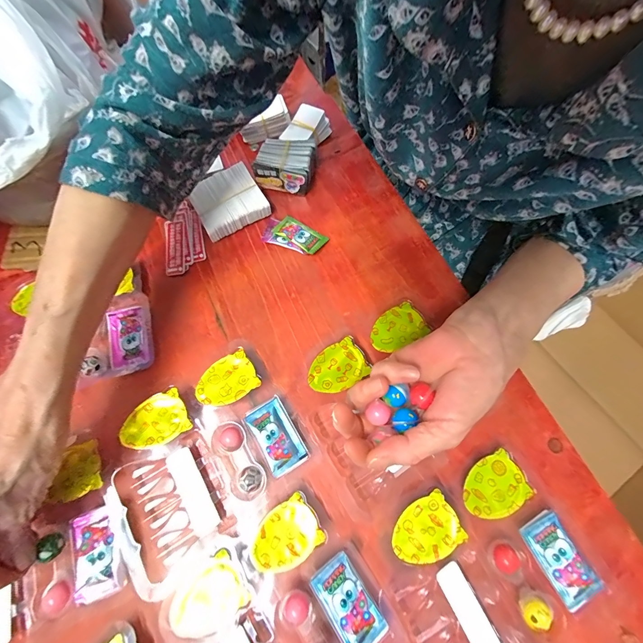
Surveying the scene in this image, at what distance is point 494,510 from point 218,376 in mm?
241

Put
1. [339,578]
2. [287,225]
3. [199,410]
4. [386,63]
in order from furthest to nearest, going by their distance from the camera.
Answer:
[287,225], [199,410], [339,578], [386,63]

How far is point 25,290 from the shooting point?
295 mm

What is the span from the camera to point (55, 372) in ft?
0.623

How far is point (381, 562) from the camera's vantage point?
0.776ft

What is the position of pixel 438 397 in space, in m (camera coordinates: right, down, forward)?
(0.075, 0.048, 0.195)

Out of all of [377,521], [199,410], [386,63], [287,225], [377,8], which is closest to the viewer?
[377,8]

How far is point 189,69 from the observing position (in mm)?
186

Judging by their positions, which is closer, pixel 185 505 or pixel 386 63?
pixel 386 63

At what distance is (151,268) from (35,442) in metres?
0.185

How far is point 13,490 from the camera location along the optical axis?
17.9 centimetres

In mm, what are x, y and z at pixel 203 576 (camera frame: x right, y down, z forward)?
(-86, 187, 224)

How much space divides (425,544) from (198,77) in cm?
35.2

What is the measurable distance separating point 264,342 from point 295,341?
0.029 m

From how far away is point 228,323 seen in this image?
0.983 ft

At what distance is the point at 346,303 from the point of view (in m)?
0.304

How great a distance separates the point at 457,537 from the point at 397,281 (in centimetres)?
21.8

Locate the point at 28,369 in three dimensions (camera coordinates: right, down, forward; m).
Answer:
(-0.179, 0.029, 0.187)

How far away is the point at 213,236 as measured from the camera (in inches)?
12.39

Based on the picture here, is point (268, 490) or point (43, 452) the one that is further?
point (268, 490)

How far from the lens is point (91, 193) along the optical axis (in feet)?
0.654

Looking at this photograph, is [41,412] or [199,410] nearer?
[41,412]
